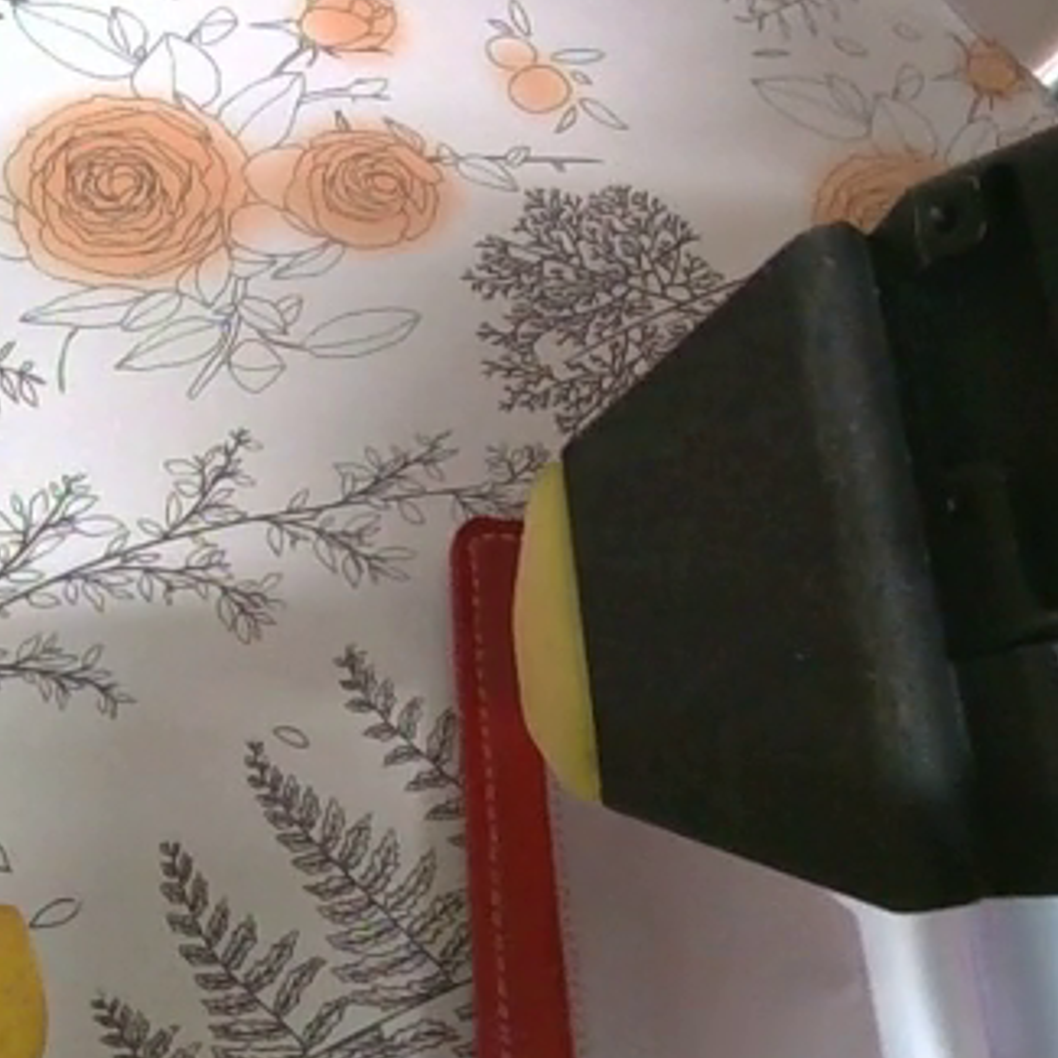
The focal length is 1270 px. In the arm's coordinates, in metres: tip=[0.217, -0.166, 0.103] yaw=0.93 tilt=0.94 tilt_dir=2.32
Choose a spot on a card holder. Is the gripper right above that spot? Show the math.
Card holder: pixel (734, 1056)
Where the gripper would land: (429, 1032)
Gap right in the picture: about 0.043 m
Gap up in the picture: about -0.003 m
Picture right, in the arm's axes = (cos(yaw), sin(yaw)) = (cos(0.93), sin(0.93)) = (0.598, 0.802)
Picture up, in the arm's axes = (-sin(yaw), cos(yaw)) = (-0.802, 0.598)
Move = gap right * picture right + gap up * picture up = 0.043 * (0.598, 0.802) + (-0.003) * (-0.802, 0.598) = (0.028, 0.033) m
Target = tip + move = (0.217, -0.166) + (0.028, 0.033) = (0.245, -0.133) m
Distance to move = sqrt(0.028^2 + 0.033^2) = 0.043 m
Lined up (within 0.02 m)? 0.043 >= 0.02, so no
